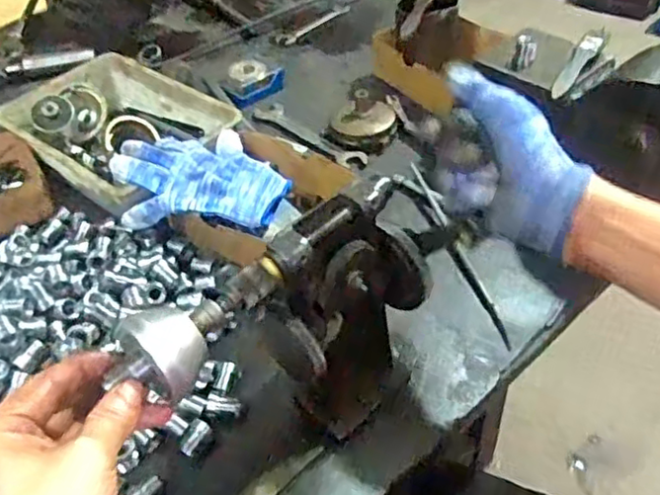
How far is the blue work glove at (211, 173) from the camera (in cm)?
63.7
